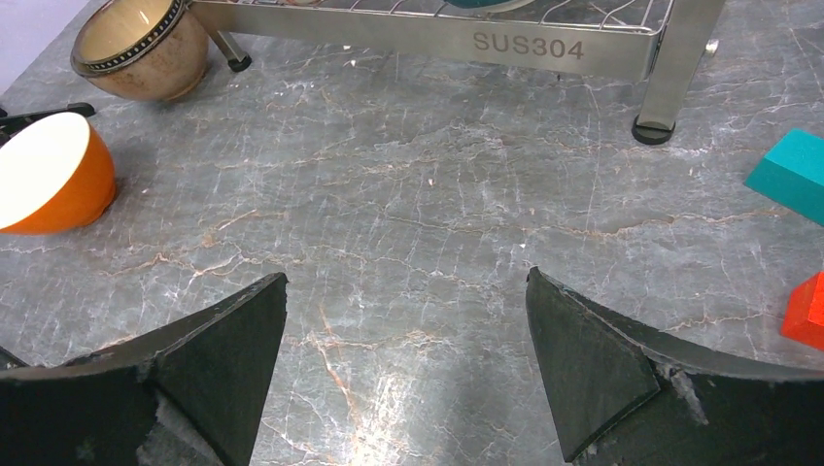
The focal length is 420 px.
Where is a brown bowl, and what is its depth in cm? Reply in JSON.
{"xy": [141, 43], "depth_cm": 36.0}
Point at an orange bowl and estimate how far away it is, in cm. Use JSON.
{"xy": [58, 188], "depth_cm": 31.9}
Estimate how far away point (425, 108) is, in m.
0.33
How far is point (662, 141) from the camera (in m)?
0.26
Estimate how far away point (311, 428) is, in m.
0.24
